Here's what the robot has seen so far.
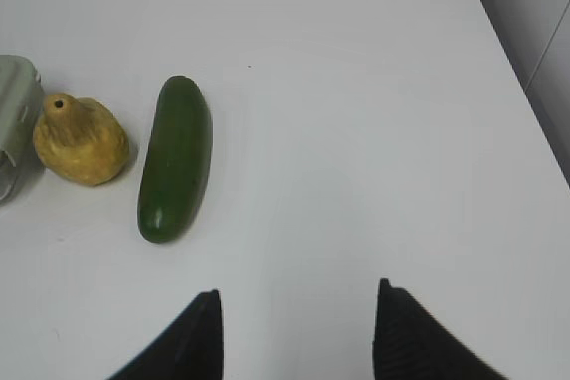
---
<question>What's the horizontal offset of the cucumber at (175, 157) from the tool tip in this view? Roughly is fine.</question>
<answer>Left by 96 millimeters</answer>
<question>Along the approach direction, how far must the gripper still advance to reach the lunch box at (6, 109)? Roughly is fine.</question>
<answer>301 millimeters</answer>
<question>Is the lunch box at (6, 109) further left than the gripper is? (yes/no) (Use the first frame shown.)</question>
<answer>Yes</answer>
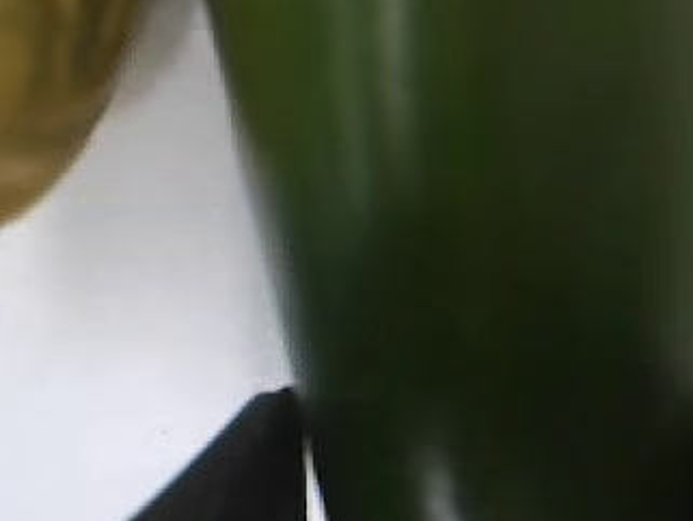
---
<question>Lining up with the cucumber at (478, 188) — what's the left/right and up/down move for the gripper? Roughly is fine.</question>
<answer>Left by 2 millimeters; up by 40 millimeters</answer>
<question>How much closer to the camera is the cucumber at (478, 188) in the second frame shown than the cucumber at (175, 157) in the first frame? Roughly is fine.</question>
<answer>311 millimeters</answer>
